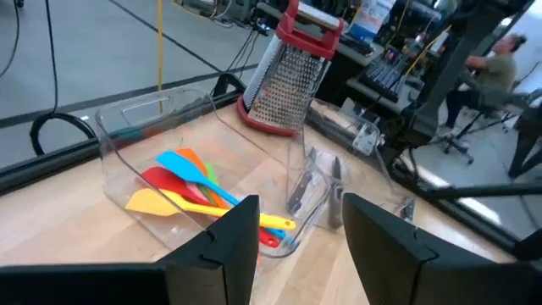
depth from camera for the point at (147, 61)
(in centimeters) The point at (147, 61) sits about 251 cm away.
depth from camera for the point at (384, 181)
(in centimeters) The point at (384, 181) sits about 64 cm away.
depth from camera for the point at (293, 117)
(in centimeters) The point at (293, 117) sits about 60 cm away.
